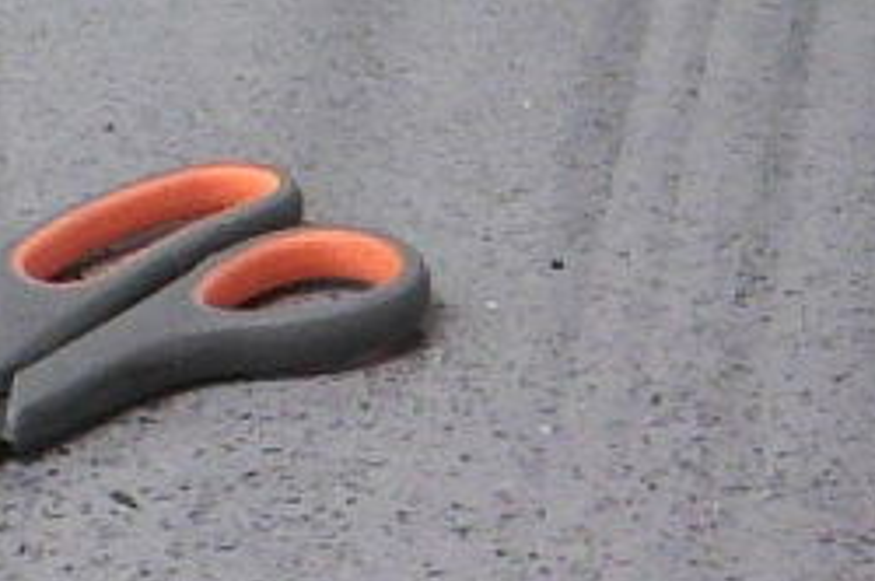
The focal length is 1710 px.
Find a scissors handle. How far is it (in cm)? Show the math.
Pixel: (218, 320)
Edge pixels: (15, 378), (424, 268)
Span in the image = √((424 - 15)² + (378 - 268)²) = 424 px
True span ≈ 8.0 cm
Distance from the camera = focal length × true span / span in the image = 1710 × 8.0 / 424 = 32.3 cm
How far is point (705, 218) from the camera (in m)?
0.40
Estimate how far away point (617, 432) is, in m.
0.31
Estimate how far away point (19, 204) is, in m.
0.38
